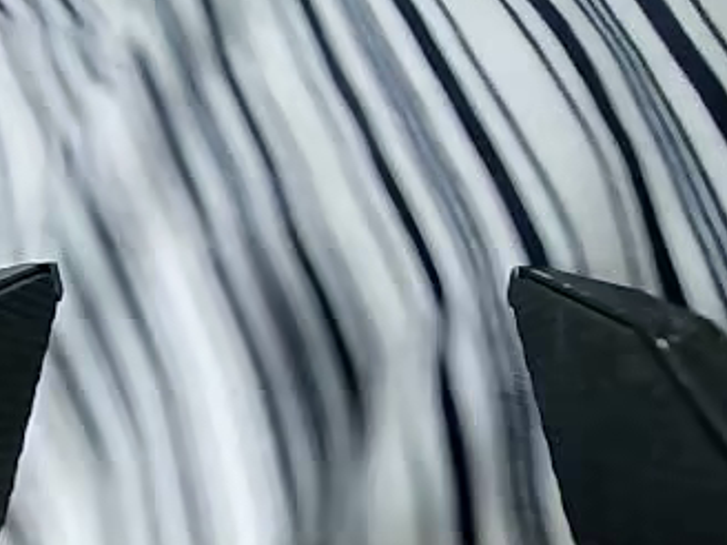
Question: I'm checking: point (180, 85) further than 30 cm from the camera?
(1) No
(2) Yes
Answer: 1

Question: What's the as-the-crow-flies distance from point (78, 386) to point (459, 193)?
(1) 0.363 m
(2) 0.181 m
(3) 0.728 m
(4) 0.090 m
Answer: 4

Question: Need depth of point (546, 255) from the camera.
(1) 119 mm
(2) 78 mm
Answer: 1

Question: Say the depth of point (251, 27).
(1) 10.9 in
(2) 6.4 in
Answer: 2

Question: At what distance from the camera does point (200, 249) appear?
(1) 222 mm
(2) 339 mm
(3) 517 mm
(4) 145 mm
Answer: 4

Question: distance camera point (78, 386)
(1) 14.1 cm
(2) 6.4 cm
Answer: 1

